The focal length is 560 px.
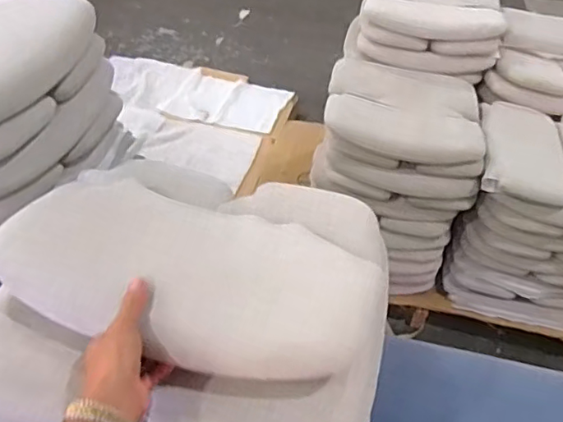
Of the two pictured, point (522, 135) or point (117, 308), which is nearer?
point (117, 308)

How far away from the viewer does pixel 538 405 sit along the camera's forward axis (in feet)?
2.724

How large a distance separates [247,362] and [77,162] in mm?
596

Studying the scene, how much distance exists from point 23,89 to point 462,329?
153.4 centimetres

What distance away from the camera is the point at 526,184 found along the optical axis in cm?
146.9

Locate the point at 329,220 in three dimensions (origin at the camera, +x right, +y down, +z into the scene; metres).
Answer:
(0.071, 0.014, 0.827)

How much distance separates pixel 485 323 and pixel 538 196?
1.813 ft

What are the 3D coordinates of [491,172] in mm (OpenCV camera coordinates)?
(568, -105, 1486)

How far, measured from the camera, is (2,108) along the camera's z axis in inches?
31.67

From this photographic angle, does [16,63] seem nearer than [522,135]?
Yes

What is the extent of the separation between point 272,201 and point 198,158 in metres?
1.634

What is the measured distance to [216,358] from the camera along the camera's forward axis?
56.5 cm

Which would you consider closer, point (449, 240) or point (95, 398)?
point (95, 398)

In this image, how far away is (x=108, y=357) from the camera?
1.727ft

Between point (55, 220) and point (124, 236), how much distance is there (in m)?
0.089

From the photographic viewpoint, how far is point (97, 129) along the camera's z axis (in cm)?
103.1

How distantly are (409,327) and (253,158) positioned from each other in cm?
100.5

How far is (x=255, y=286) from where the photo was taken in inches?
24.20

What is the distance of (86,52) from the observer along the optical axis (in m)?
0.967

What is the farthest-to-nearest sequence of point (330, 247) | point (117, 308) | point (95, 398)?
point (330, 247)
point (117, 308)
point (95, 398)

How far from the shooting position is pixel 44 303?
0.593 m

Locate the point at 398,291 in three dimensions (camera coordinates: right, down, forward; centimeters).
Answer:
(39.3, 27.2, 186.4)

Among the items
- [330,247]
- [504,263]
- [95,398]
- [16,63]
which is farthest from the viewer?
[504,263]
